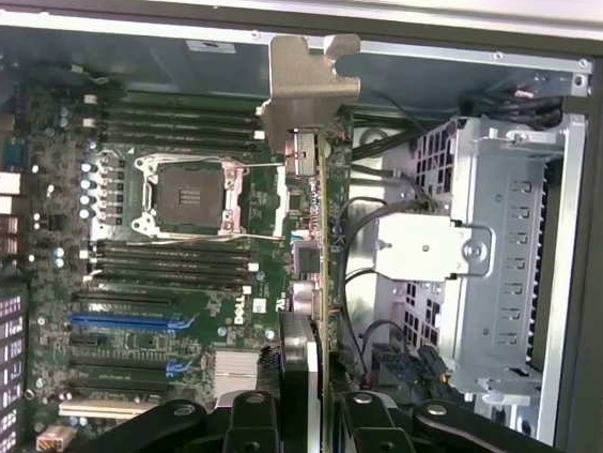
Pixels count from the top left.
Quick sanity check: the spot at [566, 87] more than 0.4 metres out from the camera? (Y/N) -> N
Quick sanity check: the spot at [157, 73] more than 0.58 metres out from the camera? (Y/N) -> N
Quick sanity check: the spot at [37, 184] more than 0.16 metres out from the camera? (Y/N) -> Y
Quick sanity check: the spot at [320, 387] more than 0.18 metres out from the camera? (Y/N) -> N
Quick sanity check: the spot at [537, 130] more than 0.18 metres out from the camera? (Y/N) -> Y
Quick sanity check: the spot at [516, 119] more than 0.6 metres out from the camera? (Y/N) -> N
